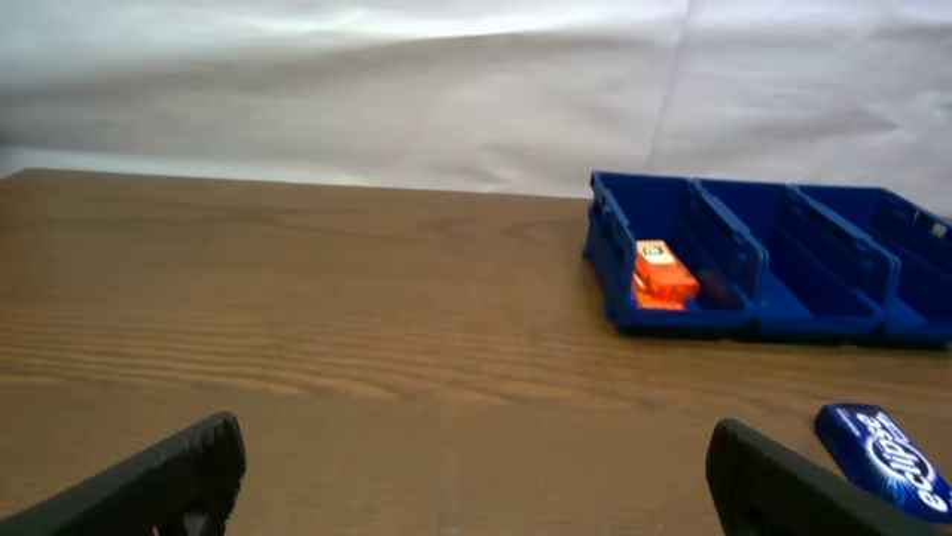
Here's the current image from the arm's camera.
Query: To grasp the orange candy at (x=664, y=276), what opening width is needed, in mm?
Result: 46
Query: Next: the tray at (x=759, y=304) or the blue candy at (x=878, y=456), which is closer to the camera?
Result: blue candy
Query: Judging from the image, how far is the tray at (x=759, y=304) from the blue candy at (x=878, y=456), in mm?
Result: 119
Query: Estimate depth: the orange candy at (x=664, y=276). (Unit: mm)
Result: 387
